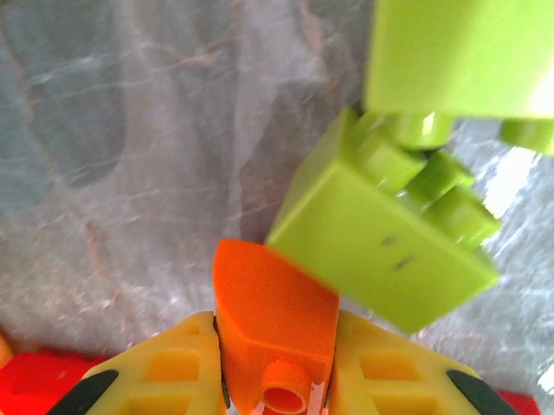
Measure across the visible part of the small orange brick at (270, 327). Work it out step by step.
Physical size: about 2.5 cm
Edge pixels: (217, 327), (336, 327)
Size in the image = 336 - 217 = 119 px
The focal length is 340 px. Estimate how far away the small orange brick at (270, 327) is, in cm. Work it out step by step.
Distance from the camera = focal length * physical size / size in the image = 340 * 2.5 / 119 = 7.1 cm
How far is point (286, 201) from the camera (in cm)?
6.3
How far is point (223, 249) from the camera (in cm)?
8.3
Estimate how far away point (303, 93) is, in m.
0.073
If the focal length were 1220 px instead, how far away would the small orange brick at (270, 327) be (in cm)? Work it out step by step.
Distance from the camera = focal length * physical size / size in the image = 1220 * 2.5 / 119 = 25.6 cm
